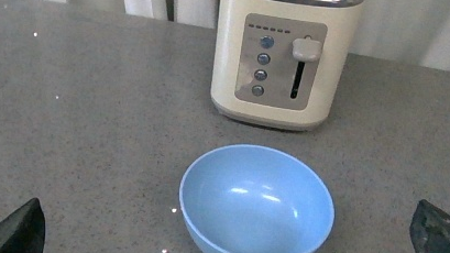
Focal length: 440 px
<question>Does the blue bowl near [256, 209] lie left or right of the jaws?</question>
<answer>right</answer>
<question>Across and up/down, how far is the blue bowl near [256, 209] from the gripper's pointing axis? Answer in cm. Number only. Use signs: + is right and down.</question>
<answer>[6.5, 22.1]</answer>
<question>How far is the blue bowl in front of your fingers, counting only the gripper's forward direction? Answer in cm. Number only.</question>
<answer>25.5</answer>
